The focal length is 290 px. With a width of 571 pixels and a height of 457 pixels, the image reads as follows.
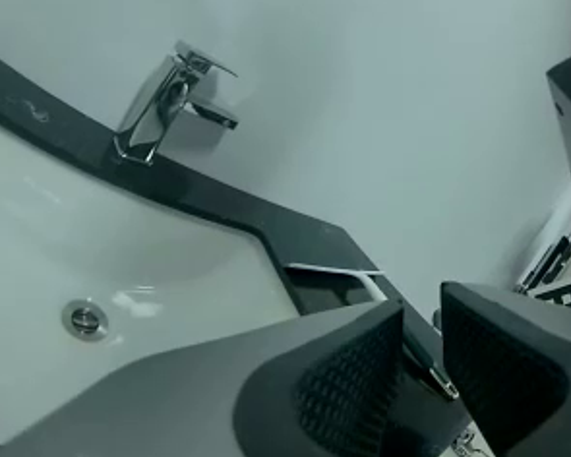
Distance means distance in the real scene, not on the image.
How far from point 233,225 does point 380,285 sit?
0.30m

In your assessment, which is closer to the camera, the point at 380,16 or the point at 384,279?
the point at 380,16

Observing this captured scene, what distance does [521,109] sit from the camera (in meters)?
0.80

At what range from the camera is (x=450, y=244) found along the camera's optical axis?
1142 millimetres

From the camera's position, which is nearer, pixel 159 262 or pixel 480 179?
pixel 159 262

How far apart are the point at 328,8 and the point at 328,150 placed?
0.932 ft

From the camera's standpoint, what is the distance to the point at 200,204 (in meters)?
0.47

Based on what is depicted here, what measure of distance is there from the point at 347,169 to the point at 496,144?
2.242 feet

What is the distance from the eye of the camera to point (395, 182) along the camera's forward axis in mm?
754

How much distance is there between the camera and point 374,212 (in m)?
0.79

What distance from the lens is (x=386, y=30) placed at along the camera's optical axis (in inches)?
18.33

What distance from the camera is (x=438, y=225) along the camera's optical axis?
0.99 metres

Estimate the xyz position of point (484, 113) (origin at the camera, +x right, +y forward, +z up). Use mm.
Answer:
(620, 731, 358)

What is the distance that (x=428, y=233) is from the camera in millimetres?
994

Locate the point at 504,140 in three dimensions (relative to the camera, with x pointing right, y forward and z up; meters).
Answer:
(0.826, 0.872, 0.317)

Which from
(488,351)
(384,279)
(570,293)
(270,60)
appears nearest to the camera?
(488,351)

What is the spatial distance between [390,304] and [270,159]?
1.647ft

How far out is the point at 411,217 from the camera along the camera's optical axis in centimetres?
88.4

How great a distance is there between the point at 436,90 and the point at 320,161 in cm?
35.5

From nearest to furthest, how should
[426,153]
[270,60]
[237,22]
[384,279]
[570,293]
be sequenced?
[570,293]
[237,22]
[270,60]
[384,279]
[426,153]

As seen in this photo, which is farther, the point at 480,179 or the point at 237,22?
the point at 480,179

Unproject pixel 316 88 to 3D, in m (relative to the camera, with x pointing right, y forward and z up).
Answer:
(0.043, 0.511, 0.256)

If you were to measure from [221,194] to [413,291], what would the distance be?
1.00 metres
